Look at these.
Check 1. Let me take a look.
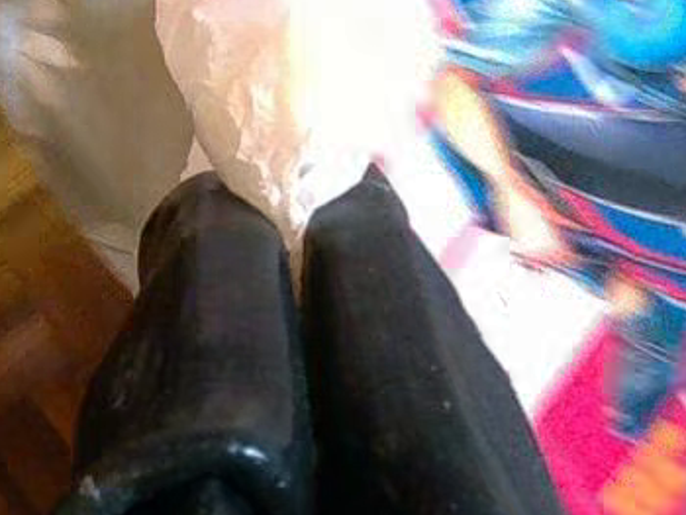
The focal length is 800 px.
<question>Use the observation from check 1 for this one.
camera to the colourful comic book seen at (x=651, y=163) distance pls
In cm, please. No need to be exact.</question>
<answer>20</answer>
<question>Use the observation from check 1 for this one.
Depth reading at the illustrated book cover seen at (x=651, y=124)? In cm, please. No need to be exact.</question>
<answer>20</answer>
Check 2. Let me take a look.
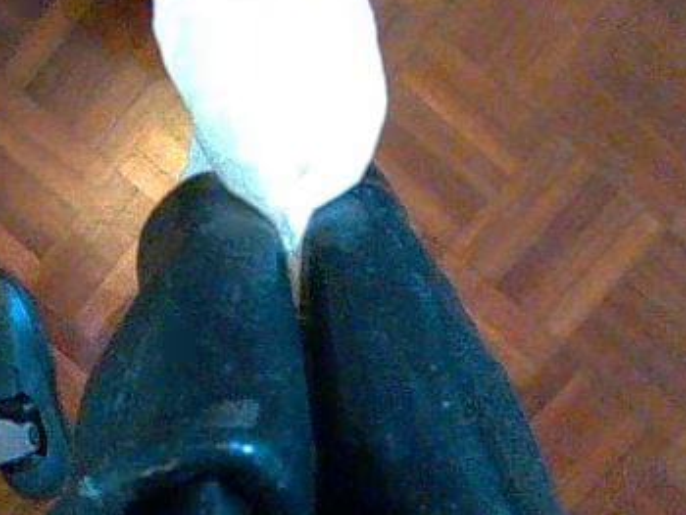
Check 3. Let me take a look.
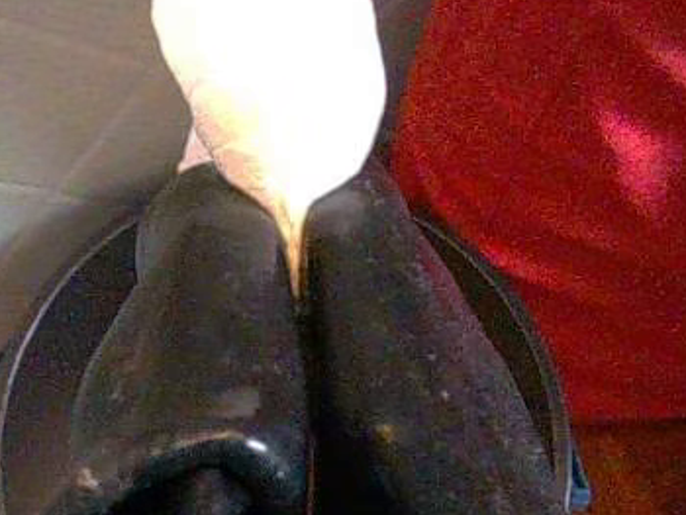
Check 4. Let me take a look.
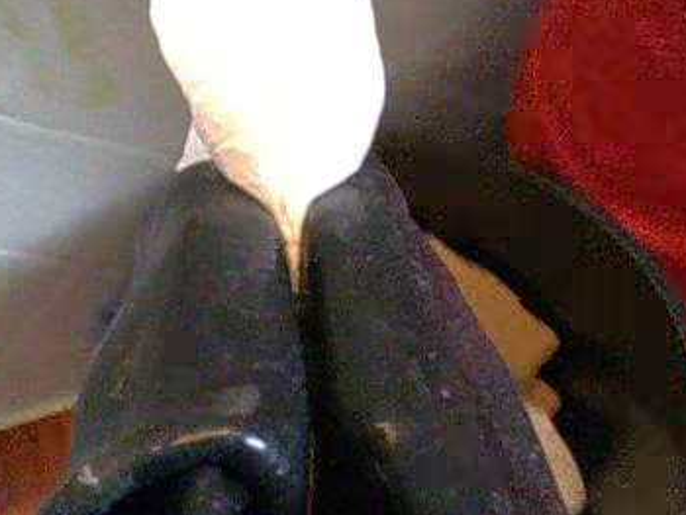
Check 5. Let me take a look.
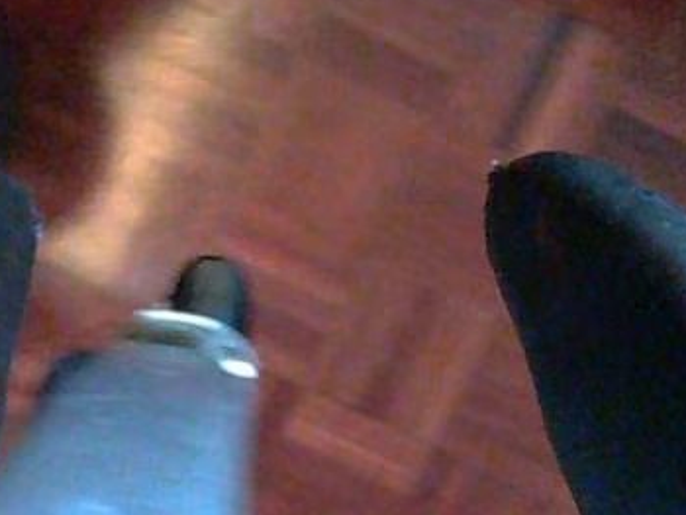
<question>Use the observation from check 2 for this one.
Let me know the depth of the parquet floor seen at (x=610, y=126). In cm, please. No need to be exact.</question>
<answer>68</answer>
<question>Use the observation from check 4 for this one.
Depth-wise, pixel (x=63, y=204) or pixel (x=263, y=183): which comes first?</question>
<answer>pixel (x=263, y=183)</answer>
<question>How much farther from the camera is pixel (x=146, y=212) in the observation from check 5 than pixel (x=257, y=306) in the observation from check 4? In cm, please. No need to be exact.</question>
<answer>59</answer>
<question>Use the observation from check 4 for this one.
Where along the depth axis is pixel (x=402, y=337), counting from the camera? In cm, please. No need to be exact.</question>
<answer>6</answer>
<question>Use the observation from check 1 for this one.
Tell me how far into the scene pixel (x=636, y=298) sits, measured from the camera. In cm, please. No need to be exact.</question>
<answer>20</answer>
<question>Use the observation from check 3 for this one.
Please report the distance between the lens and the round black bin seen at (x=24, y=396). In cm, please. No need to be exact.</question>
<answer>40</answer>
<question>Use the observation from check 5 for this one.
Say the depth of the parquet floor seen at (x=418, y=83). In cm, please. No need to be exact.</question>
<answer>67</answer>
